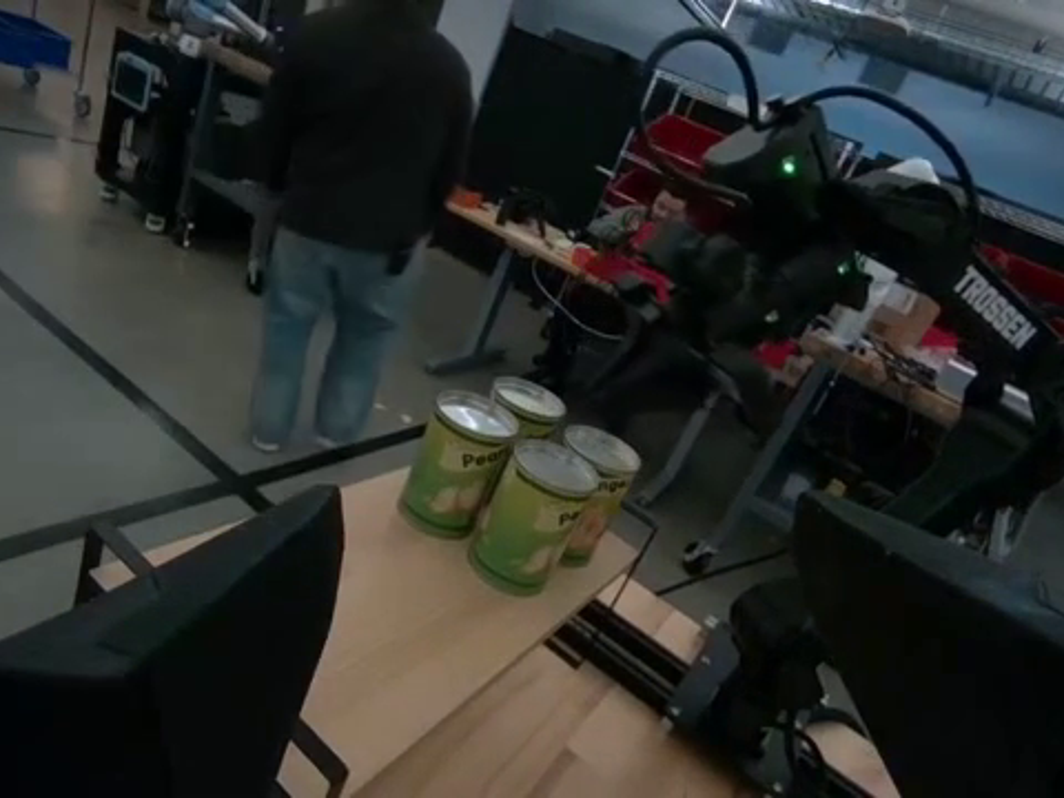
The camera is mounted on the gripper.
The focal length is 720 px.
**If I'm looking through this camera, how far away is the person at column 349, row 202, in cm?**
The person at column 349, row 202 sits about 188.9 centimeters away.

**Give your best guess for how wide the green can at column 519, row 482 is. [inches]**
My estimate is 2.4 inches.

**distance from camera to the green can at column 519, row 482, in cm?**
Roughly 50.8 centimeters.

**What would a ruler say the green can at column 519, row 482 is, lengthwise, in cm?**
I make the green can at column 519, row 482 about 11.3 centimeters.

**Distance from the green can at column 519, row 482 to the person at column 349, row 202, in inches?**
It's about 61.7 inches.

